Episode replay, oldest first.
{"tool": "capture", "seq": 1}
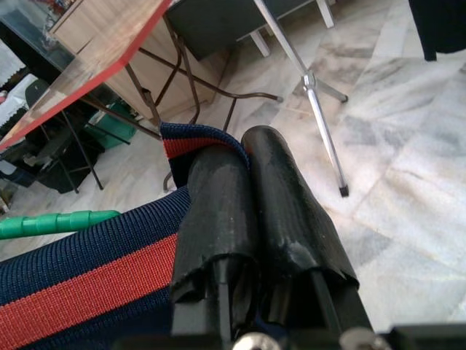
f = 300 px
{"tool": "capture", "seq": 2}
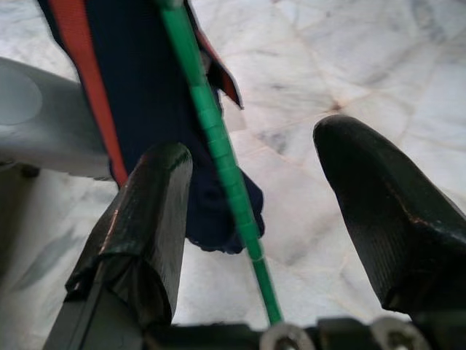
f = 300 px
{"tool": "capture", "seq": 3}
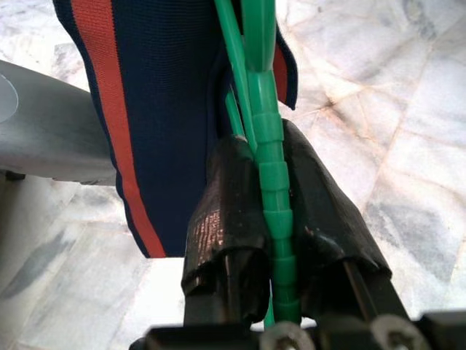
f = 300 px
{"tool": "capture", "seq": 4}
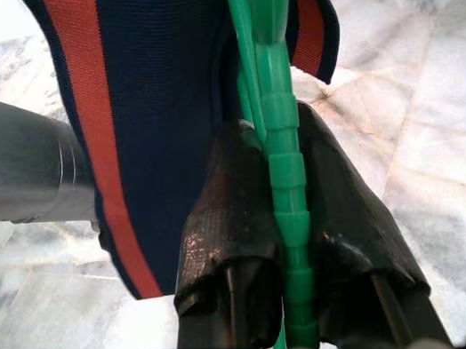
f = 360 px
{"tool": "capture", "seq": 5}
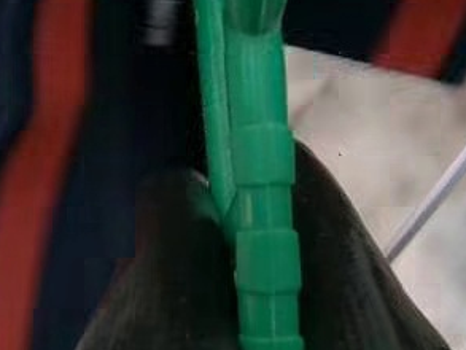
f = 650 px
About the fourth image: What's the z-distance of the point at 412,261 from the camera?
6.3 centimeters.
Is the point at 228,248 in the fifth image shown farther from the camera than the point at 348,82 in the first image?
Nope.
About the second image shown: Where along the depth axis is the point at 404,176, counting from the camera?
6.4 centimeters.
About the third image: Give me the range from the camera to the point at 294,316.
6.2 centimeters.
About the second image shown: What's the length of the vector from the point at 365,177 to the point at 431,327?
3.4 centimeters.
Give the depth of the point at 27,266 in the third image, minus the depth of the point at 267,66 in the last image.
78.8 centimeters.
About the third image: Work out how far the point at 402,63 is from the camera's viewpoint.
100.3 centimeters.
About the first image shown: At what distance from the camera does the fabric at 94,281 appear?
8.6 centimeters.
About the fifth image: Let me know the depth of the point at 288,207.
6.2 centimeters.
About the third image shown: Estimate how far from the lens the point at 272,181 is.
6.2 centimeters.
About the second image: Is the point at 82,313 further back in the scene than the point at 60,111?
Nope.
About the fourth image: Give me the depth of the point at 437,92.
95.2 centimeters.
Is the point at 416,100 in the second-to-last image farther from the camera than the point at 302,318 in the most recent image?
Yep.
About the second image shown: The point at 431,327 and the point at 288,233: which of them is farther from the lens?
The point at 288,233.
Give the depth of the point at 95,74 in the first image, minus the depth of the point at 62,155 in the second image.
40.5 centimeters.
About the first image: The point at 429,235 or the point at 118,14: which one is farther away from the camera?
The point at 118,14.
